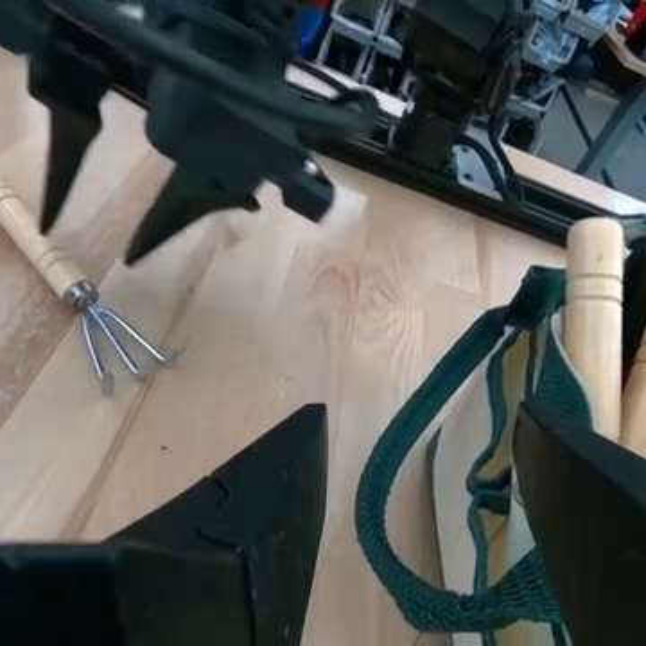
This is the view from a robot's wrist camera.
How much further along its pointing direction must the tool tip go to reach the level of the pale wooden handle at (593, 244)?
Ignoring sideways offset, the pale wooden handle at (593, 244) is ahead of the fingertips along the tool axis by 80 millimeters.
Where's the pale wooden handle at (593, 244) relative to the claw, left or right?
The pale wooden handle at (593, 244) is positioned to the gripper's right.
